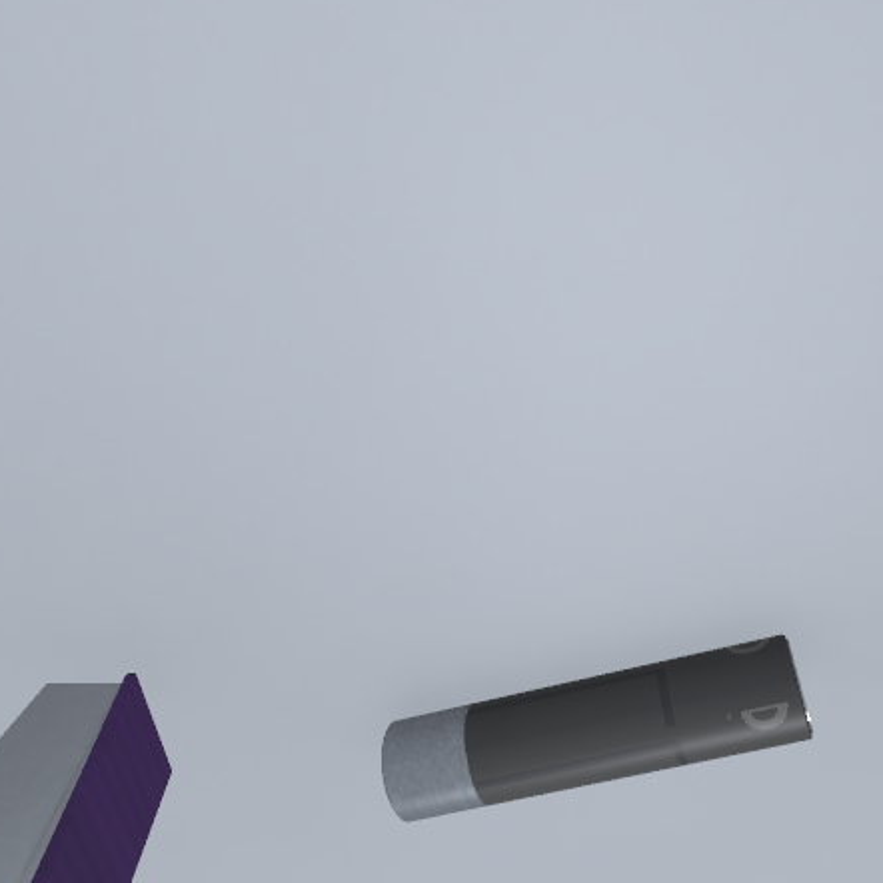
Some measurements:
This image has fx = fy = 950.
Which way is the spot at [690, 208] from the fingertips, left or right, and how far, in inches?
0.4 inches to the right.
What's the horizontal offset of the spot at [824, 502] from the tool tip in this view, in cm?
2.6 centimeters to the right.
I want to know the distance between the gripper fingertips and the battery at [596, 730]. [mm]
Roughly 5 millimeters.
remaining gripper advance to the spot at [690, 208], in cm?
Roughly 0.7 centimeters.
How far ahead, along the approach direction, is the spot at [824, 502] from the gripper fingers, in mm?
Roughly 8 millimeters.
